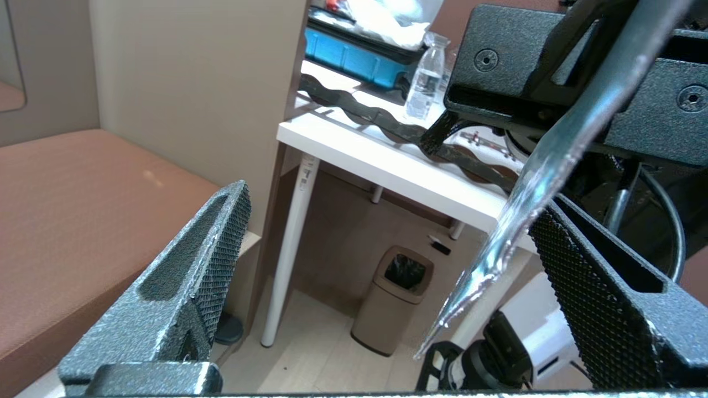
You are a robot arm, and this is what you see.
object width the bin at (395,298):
0.148 m
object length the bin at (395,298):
0.350 m
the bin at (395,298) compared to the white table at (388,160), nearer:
the white table
